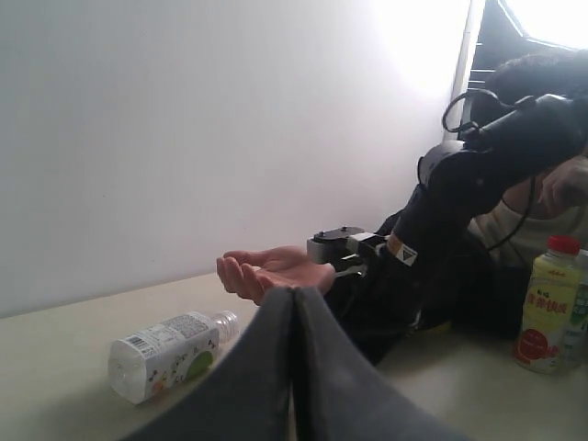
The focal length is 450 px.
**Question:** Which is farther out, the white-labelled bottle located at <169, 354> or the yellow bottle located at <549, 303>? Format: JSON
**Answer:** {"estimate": "yellow bottle"}

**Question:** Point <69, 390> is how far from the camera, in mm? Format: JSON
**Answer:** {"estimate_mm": 500}

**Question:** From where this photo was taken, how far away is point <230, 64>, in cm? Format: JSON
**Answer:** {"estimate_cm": 78}

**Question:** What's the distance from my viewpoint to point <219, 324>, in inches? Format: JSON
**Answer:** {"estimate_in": 23}

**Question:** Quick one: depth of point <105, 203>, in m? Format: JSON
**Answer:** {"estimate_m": 0.69}

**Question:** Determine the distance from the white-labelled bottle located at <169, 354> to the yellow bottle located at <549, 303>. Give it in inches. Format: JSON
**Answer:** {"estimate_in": 20}

